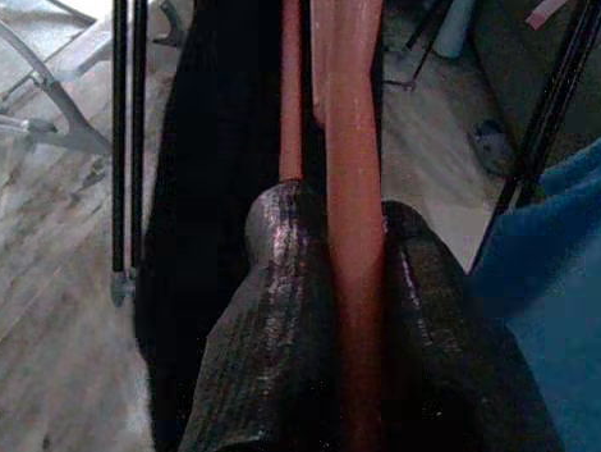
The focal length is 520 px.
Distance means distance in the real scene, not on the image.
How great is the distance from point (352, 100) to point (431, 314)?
37 millimetres

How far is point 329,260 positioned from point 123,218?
70.2 cm

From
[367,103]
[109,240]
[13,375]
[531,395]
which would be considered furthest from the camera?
[109,240]

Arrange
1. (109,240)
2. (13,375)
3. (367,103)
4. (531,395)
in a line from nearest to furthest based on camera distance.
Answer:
(531,395) → (367,103) → (13,375) → (109,240)

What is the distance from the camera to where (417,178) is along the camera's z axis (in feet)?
3.671

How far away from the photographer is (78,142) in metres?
0.940

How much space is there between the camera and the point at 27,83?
105.0cm

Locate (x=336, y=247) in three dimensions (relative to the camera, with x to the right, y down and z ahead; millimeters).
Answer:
(5, 3, 74)

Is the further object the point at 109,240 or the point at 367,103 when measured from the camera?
the point at 109,240

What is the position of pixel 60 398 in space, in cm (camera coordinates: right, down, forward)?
(-33.3, 23.9, 72.8)

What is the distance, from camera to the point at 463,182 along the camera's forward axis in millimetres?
1139

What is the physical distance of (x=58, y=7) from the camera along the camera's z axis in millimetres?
1217

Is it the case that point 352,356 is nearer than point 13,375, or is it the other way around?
point 352,356

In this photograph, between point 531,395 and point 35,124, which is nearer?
point 531,395

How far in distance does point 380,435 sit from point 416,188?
106.5 centimetres

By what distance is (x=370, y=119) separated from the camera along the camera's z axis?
0.271 feet

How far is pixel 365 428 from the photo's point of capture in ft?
0.218

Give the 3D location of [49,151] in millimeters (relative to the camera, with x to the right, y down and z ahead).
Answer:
(-470, -139, 968)

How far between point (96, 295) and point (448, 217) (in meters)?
0.684

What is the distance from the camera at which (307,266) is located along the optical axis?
0.223ft

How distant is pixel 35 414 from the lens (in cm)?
71.1

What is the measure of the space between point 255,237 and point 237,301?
0.013 meters
